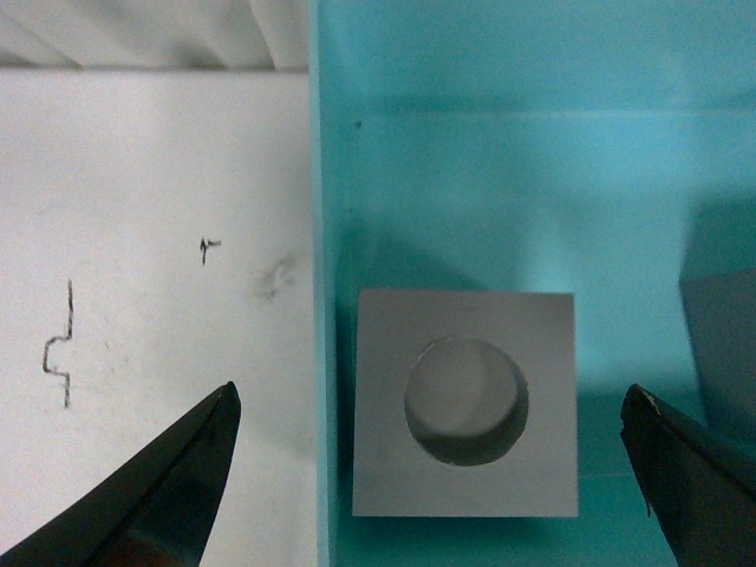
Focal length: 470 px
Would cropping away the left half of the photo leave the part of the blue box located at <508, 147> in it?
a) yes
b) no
a

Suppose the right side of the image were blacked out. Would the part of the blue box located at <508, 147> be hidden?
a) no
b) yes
b

